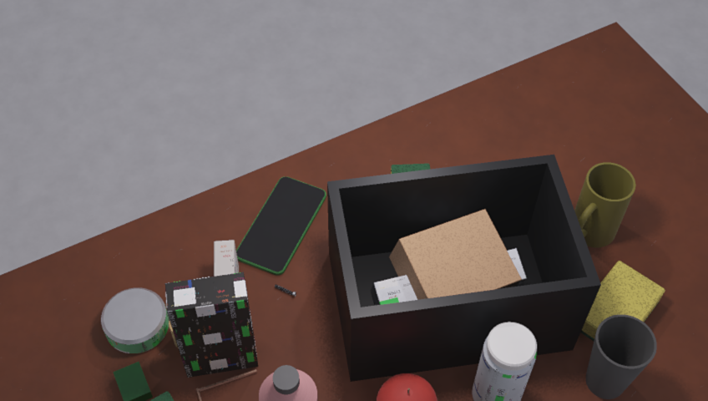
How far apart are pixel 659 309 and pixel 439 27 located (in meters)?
1.613

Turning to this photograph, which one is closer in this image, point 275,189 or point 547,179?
point 547,179

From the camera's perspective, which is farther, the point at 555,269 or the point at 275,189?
the point at 275,189

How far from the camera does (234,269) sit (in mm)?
1242

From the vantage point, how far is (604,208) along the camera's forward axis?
50.12 inches

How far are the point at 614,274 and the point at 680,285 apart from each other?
10.7cm

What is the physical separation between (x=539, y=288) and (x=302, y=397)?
30.5 cm

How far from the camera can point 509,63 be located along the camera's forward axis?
8.768ft

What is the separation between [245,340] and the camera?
3.845ft

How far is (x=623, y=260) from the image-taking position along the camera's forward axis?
1.337 metres

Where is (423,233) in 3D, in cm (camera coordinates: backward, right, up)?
(-118.9, 8.8, -4.2)

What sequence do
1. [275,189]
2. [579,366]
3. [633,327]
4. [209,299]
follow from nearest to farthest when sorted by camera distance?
[209,299] < [633,327] < [579,366] < [275,189]

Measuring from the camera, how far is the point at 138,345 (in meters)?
1.224

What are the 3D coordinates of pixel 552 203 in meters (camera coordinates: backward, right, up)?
(-1.223, 0.258, -0.004)

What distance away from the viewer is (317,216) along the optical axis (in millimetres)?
1377

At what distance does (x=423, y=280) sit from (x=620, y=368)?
0.841 feet

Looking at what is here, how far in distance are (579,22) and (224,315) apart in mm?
1962

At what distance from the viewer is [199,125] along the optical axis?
2.528 meters

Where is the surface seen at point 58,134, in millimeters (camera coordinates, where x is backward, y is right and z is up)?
(-2505, -785, 174)

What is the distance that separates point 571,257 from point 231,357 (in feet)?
1.468

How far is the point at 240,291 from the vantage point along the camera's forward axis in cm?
110.0

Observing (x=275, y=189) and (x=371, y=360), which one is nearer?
(x=371, y=360)

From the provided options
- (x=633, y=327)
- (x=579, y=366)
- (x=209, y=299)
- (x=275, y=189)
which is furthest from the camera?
(x=275, y=189)
